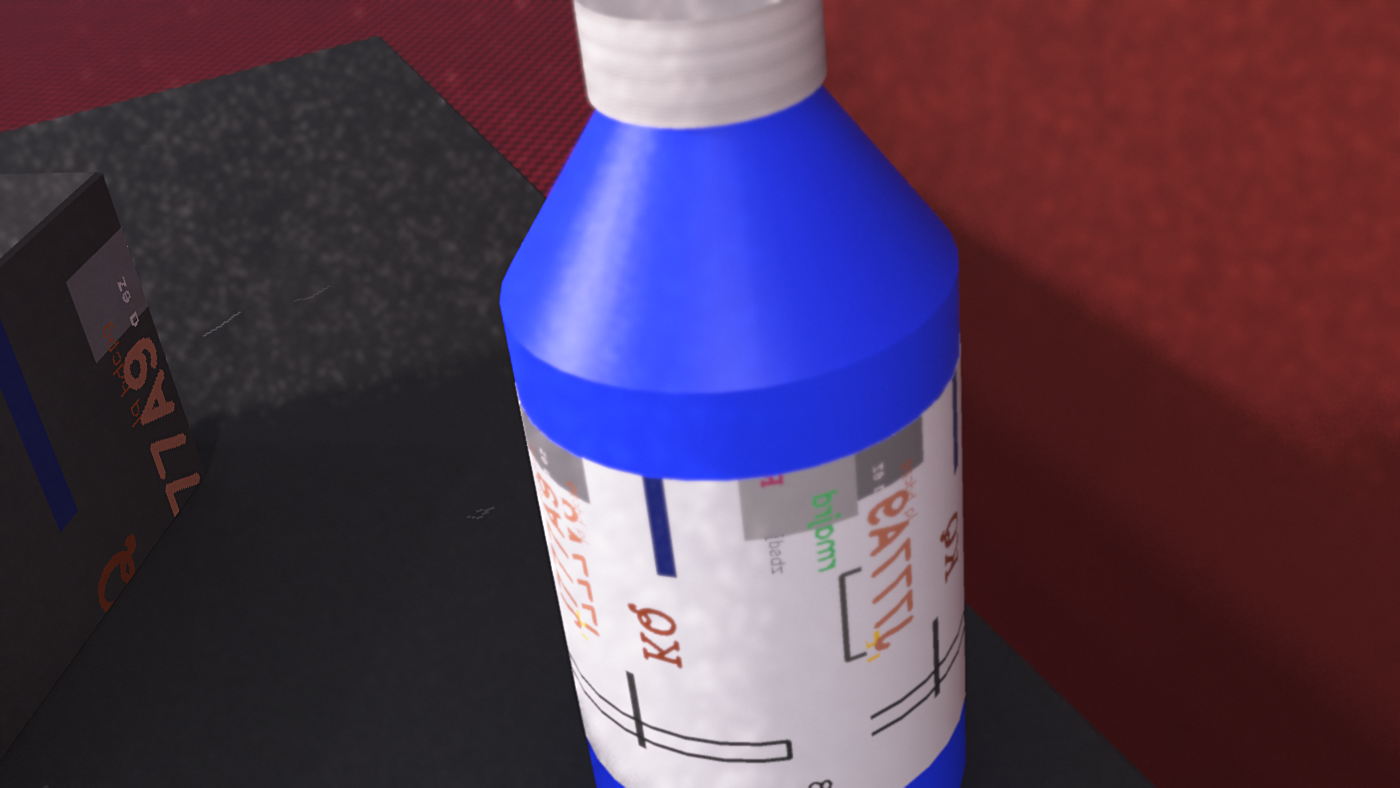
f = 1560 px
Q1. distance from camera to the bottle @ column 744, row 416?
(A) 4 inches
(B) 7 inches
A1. B

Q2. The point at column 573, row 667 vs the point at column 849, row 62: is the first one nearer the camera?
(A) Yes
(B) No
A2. A

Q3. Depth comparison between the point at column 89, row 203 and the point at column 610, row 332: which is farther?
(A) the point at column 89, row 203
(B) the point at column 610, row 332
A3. A

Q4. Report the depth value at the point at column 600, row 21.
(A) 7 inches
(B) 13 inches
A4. A

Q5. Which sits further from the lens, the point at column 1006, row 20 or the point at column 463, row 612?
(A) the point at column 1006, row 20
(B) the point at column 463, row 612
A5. A

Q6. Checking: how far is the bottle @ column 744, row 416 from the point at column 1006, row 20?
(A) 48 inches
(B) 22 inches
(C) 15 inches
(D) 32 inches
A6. C

